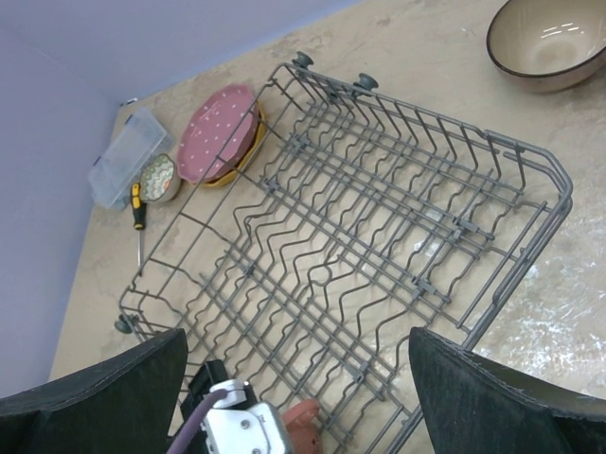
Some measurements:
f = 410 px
- I'm trying to tell which is farther from the camera, the spot at (x=154, y=271) or the spot at (x=74, y=39).
- the spot at (x=74, y=39)
- Work out how far the spot at (x=156, y=153) is from the camera's viewpoint.
- ~83.0 centimeters
- What distance separates the spot at (x=529, y=382) from the camera?
- ~8.7 centimeters
- depth of the spot at (x=99, y=347)
- ~75.4 centimeters
- Give me the difference in range between the spot at (x=59, y=328) and the spot at (x=123, y=415), the first being farther.
- ~75.8 centimeters
- Q: distance between the spot at (x=123, y=415) and the spot at (x=156, y=153)?
- ~80.6 centimeters
